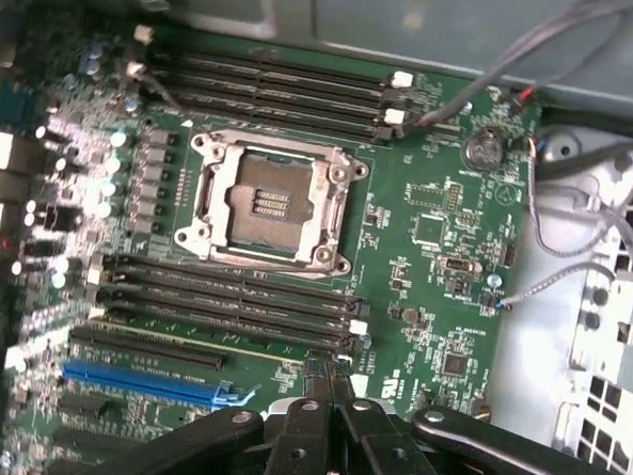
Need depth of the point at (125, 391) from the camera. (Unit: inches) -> 9.7 inches.
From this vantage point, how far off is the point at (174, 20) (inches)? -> 9.5 inches.
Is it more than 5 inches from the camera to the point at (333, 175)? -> Yep.
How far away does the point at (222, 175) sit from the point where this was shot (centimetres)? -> 23.7 centimetres.
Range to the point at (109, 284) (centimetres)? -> 23.4 centimetres.
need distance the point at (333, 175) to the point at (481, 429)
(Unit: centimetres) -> 16.4 centimetres.
